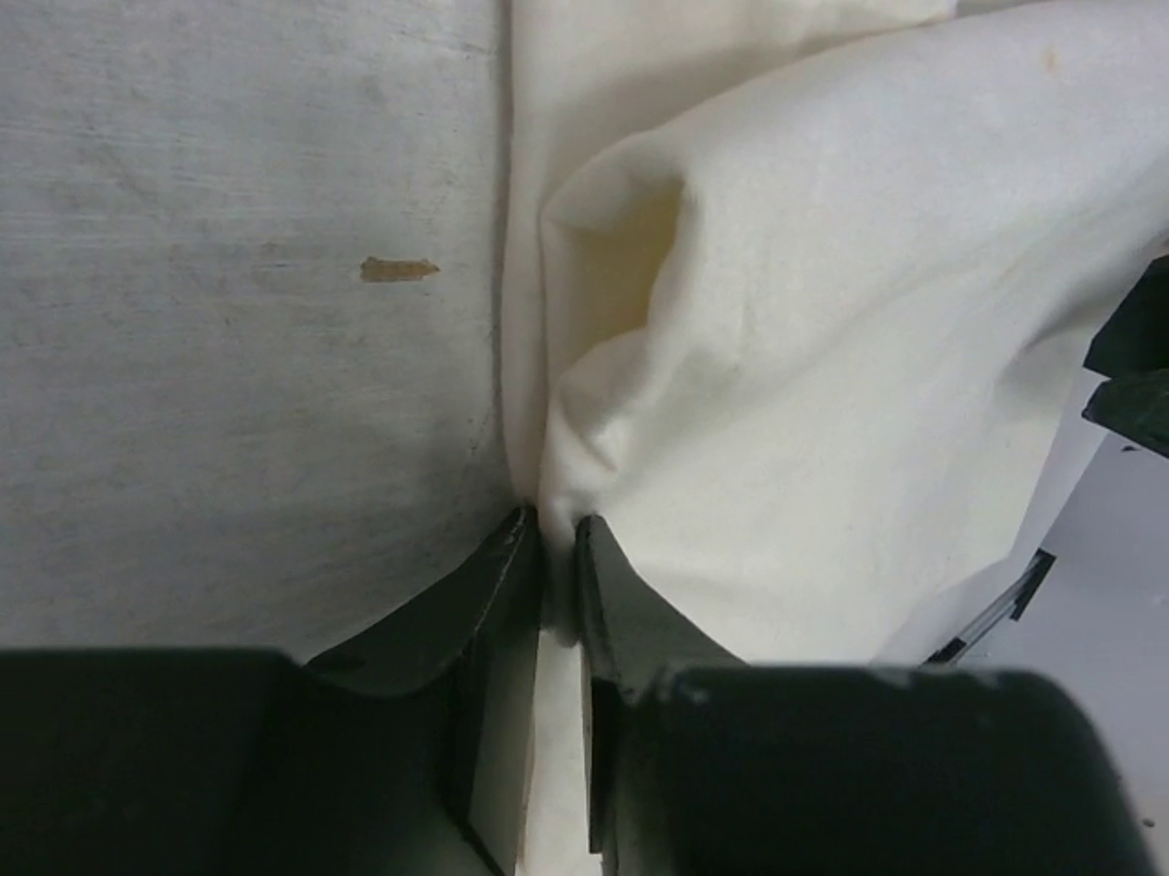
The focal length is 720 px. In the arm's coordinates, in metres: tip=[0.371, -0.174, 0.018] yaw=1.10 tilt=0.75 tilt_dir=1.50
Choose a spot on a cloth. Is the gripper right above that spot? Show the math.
Cloth: at (806, 309)
Spot straight below the gripper: (542, 516)
Offset right in the image ≈ 0.039 m
Offset up in the image ≈ 0.046 m
Image right, in the arm's axes = (cos(yaw), sin(yaw)) = (cos(1.10), sin(1.10)) = (0.454, 0.891)
Image up, in the arm's axes = (-sin(yaw), cos(yaw)) = (-0.891, 0.454)
Move = offset right * image right + offset up * image up = 0.039 * (0.454, 0.891) + 0.046 * (-0.891, 0.454) = (-0.023, 0.056) m
New position = tip + move = (0.371, -0.174) + (-0.023, 0.056) = (0.348, -0.118) m
Length of the move = sqrt((-0.023)^2 + 0.056^2) = 0.061 m
Lined up (within 0.02 m)? 0.061 >= 0.02, so no
